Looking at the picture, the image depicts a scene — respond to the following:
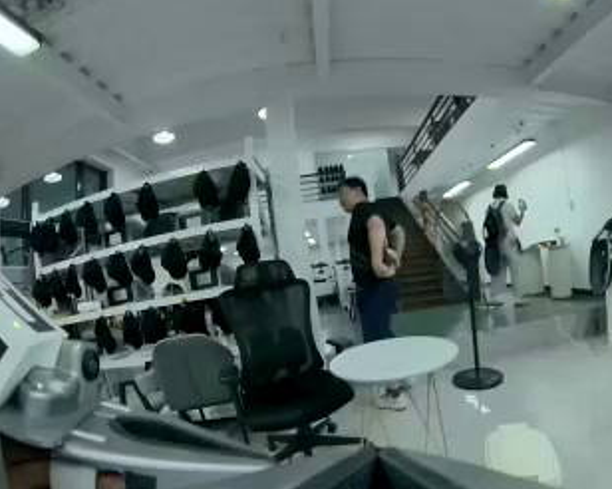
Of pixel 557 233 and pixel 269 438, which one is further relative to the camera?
pixel 557 233

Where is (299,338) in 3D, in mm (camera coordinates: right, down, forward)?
(-53, 539, 1696)

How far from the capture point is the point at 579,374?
1.46 metres

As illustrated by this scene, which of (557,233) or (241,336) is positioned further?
(557,233)

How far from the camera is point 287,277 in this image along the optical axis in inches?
70.25

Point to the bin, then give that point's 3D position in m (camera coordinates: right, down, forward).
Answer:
(521, 452), at (0.592, 0.586, 0.573)

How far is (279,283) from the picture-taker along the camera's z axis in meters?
1.76

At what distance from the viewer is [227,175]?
7.164ft

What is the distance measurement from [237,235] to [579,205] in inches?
163.12

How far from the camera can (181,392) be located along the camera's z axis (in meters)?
1.48

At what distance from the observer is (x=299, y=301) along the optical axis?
69.39 inches

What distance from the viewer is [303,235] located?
8.254 ft

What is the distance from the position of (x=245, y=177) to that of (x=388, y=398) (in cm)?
185.4

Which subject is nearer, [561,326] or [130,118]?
[561,326]

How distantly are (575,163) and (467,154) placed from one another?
1.91 metres

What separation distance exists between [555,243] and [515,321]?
75.57 inches

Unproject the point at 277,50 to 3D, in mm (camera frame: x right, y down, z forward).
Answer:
(-297, -1602, 2412)

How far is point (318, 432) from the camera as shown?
1550 millimetres
